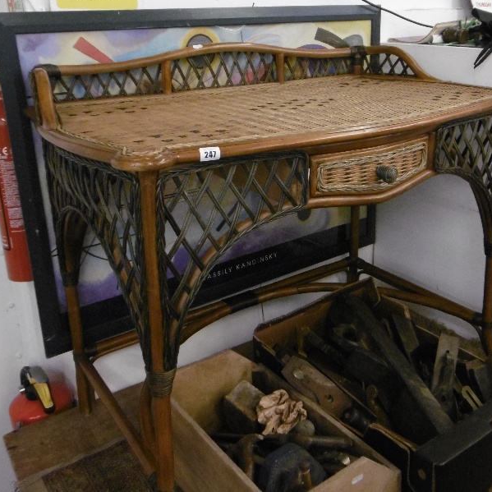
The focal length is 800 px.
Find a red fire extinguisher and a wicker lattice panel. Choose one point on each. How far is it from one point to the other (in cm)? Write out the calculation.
Red fire extinguisher: at (3, 177), depth ≈ 174.4 cm
Wicker lattice panel: at (211, 72), depth ≈ 191.8 cm
Difference across the image ≈ 50.3 cm
Depth difference = 191.8 − 174.4 = 17.4 cm
Total distance = √(difference across the image² + depth difference²) = √(50.3² + 17.4²) = 53.2 cm
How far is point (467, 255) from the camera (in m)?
2.183
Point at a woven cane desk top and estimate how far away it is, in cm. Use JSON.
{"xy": [264, 117], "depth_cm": 156.5}
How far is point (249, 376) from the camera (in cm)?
189.7
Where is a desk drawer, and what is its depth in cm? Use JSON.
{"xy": [369, 167], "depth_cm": 155.2}
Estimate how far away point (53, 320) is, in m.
1.839
